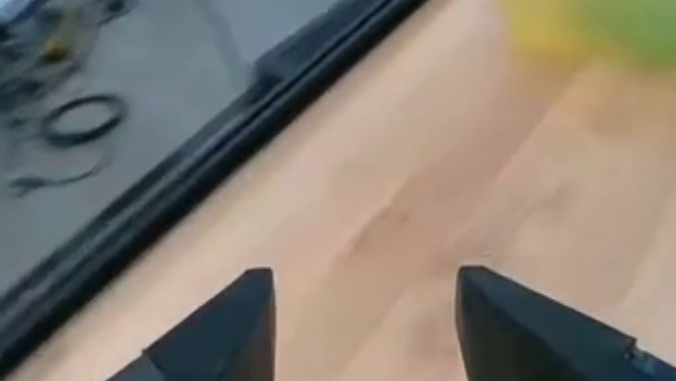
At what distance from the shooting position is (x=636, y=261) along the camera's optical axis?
33.9 cm

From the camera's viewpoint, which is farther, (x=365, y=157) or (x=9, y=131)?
(x=9, y=131)

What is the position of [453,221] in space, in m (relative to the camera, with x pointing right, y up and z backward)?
(0.065, -0.018, -0.383)

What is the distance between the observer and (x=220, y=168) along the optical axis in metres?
0.45

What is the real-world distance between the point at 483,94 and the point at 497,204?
0.11 m

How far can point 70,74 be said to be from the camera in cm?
245.5

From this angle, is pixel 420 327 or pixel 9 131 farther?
pixel 9 131

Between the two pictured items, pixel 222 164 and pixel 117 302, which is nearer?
pixel 117 302

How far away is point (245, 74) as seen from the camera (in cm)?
217.5

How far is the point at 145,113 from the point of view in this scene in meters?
2.14

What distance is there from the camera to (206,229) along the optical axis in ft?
1.38

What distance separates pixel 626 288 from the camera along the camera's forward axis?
0.33 m

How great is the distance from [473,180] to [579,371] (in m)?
0.34

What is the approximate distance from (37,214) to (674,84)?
1.82m

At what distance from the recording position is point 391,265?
36.9 centimetres

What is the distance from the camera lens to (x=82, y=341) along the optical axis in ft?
1.22

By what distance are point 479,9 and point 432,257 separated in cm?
26.6

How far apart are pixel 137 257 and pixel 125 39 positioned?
7.749ft

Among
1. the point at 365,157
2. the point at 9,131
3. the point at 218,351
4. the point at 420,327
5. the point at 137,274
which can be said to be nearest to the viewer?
the point at 218,351

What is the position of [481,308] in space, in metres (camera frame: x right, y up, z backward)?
(0.020, -0.016, -0.093)

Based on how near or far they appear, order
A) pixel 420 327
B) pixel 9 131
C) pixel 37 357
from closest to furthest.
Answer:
pixel 420 327 → pixel 37 357 → pixel 9 131

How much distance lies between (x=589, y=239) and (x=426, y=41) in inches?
9.17

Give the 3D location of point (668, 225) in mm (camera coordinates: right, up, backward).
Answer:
(172, -18, -352)
